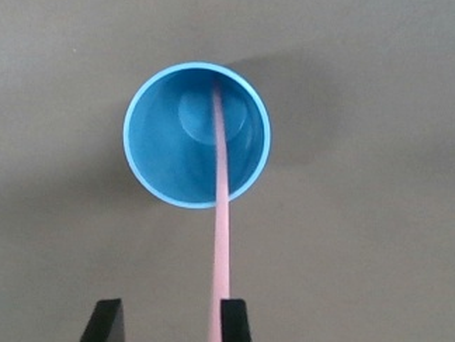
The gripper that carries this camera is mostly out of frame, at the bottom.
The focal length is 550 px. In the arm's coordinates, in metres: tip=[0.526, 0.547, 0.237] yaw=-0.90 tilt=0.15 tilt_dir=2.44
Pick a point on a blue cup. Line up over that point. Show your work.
Blue cup: at (169, 127)
Going straight down, the gripper lands at: (216, 211)
Gap right in the image ≈ -0.043 m
Gap up in the image ≈ 0.031 m
Image right, in the arm's axes = (cos(yaw), sin(yaw)) = (cos(-0.90), sin(-0.90)) = (0.622, -0.783)
Image up, in the arm's axes = (-sin(yaw), cos(yaw)) = (0.783, 0.622)
Move = gap right × image right + gap up × image up = -0.043 × (0.622, -0.783) + 0.031 × (0.783, 0.622) = (-0.002, 0.053) m
New position = tip + move = (0.526, 0.547) + (-0.002, 0.053) = (0.524, 0.600) m
Length of the move = √((-0.002)² + 0.053²) = 0.053 m
Lined up before moving (within 0.02 m)? 0.053 ≥ 0.02, so no
